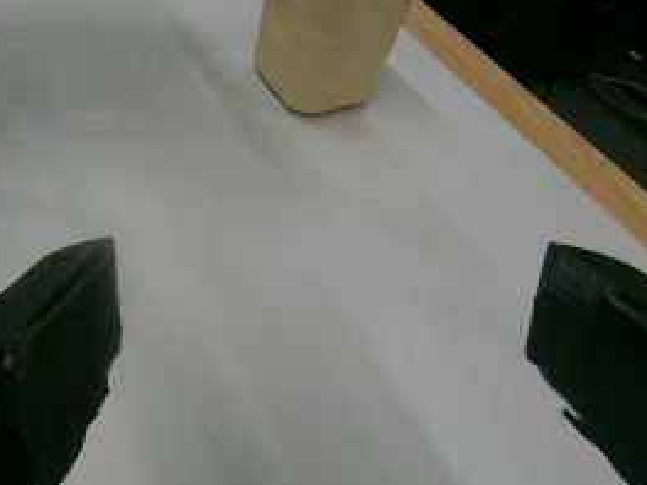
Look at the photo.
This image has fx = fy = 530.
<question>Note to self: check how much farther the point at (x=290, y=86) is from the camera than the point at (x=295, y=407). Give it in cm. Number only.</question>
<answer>12.2</answer>
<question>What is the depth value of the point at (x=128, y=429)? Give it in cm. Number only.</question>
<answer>24.4</answer>
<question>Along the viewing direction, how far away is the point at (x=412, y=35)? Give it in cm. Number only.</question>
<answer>56.1</answer>
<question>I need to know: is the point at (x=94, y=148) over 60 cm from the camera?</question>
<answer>No.</answer>
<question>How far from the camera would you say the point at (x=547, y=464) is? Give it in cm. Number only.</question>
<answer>29.3</answer>
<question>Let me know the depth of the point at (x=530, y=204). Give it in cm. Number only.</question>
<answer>42.2</answer>
